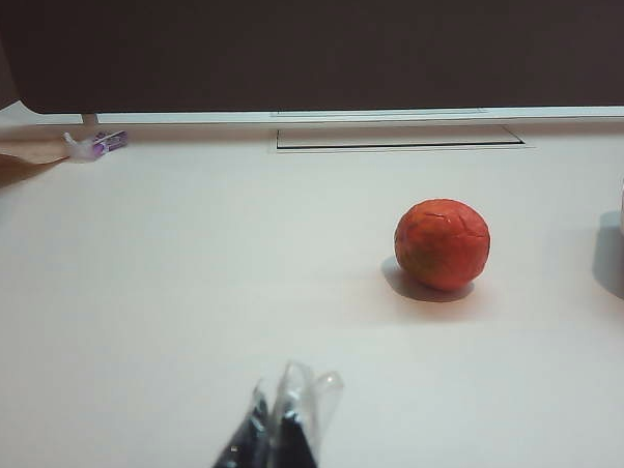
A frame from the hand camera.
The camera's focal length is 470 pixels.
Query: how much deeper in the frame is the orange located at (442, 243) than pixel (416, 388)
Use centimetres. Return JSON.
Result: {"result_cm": 5.4}
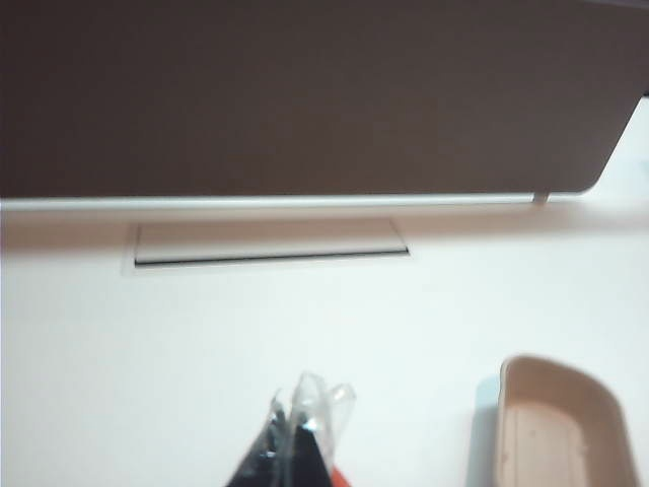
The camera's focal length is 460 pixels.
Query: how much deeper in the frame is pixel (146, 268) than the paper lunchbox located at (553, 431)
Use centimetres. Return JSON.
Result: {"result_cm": 12.0}
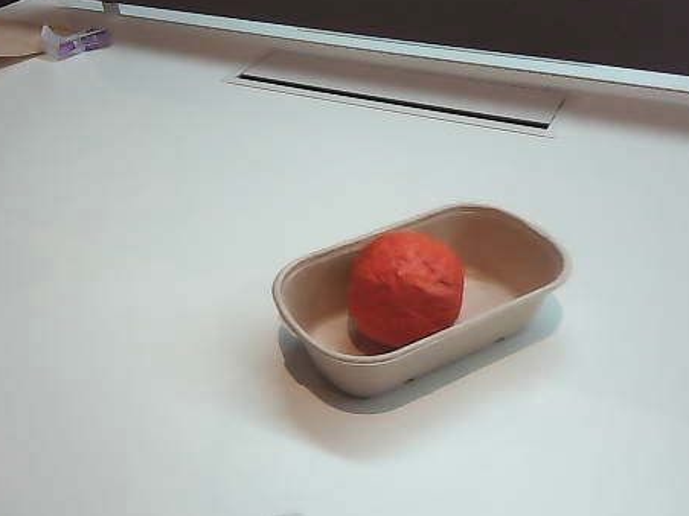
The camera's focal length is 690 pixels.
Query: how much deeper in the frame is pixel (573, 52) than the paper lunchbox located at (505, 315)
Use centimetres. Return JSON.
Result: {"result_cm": 35.1}
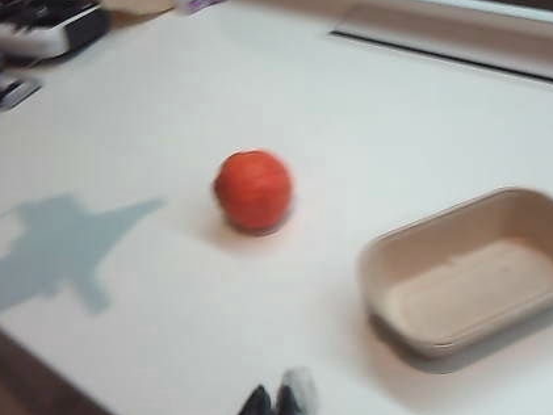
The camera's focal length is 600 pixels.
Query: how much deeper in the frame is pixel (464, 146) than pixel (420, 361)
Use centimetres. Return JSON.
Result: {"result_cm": 16.5}
